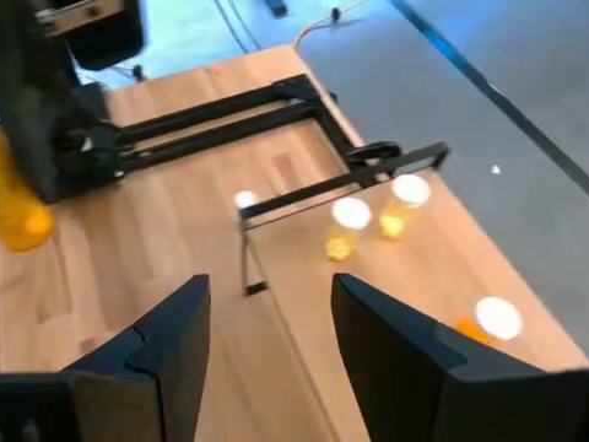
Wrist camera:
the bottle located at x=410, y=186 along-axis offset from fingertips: 0.196 m
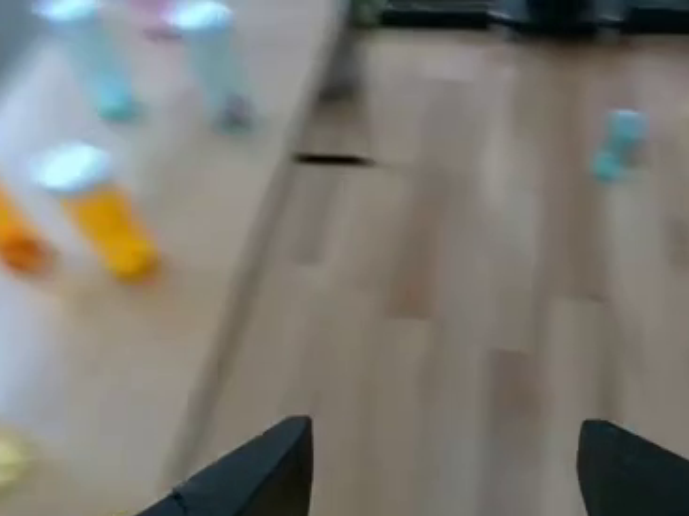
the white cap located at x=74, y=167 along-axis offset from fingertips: 0.148 m
